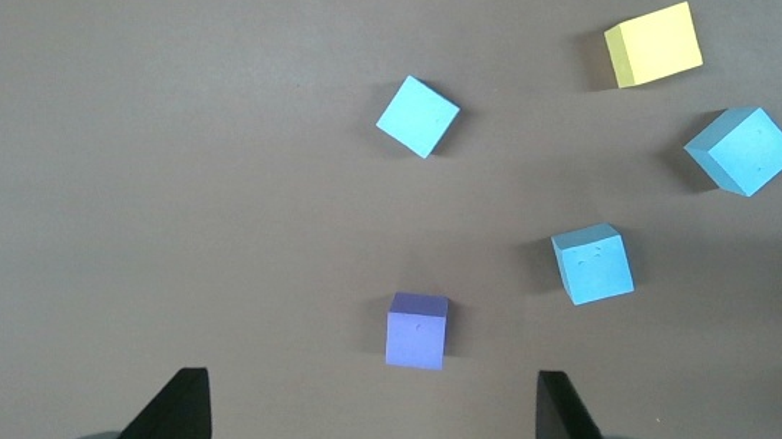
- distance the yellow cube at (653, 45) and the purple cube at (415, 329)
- 36.2 centimetres
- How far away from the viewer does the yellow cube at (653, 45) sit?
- 51.2 centimetres
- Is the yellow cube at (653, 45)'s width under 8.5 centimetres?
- Yes
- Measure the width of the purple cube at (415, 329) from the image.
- 6.2 centimetres
